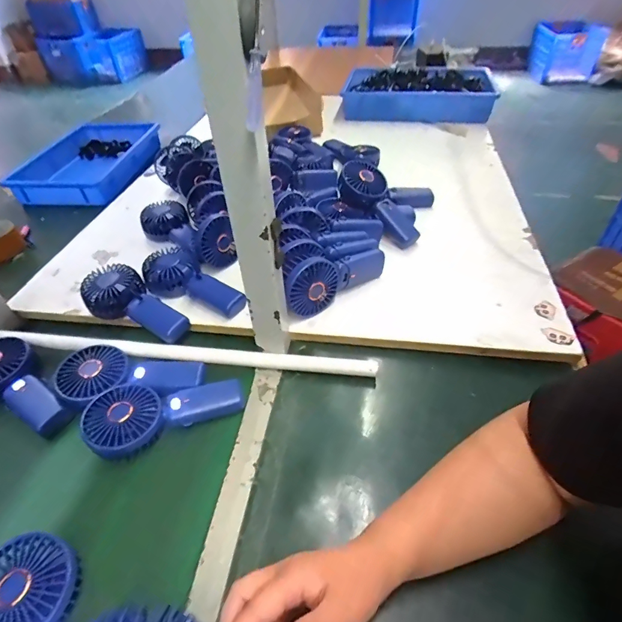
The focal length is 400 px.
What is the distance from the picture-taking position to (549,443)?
1.210 ft

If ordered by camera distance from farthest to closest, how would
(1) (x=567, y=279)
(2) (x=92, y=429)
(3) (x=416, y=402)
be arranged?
(1) (x=567, y=279) > (3) (x=416, y=402) > (2) (x=92, y=429)

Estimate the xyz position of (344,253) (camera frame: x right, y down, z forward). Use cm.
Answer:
(5.2, -8.9, 61.3)

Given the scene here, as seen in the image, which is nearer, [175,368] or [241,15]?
[241,15]

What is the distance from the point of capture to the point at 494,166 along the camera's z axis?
96.9 centimetres

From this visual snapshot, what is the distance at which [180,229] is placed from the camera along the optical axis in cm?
70.9

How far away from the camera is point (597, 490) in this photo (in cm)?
34.6

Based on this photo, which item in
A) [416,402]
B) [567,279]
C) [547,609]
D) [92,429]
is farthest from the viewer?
[567,279]

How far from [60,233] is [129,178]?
0.658 feet

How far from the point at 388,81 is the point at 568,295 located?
764 millimetres

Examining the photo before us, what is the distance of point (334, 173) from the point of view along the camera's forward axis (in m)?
0.837

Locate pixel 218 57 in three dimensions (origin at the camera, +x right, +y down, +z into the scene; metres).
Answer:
(-0.068, -0.186, 0.291)

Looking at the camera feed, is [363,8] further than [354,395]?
Yes

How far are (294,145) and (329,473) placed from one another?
2.411 ft

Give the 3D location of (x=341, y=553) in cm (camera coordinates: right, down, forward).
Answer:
(2.4, 19.4, 31.8)

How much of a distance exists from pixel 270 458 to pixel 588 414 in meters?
0.315

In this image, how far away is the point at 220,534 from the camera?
1.315ft

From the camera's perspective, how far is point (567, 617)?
325 millimetres

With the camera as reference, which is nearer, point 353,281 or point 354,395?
point 354,395

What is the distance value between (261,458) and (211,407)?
0.090 meters

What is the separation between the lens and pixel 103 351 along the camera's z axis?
1.745 ft

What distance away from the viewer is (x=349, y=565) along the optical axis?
0.310 meters

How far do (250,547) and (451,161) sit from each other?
1.006 meters
